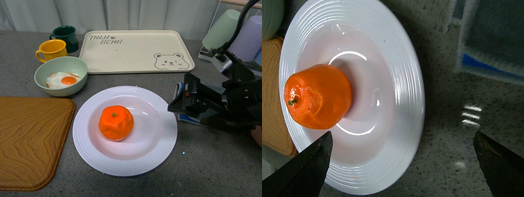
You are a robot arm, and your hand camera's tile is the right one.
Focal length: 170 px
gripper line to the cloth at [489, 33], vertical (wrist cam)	Up by 5 centimetres
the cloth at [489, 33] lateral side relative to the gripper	Right
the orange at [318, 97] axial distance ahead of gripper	7 centimetres
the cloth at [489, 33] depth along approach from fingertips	5 centimetres
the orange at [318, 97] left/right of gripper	Left
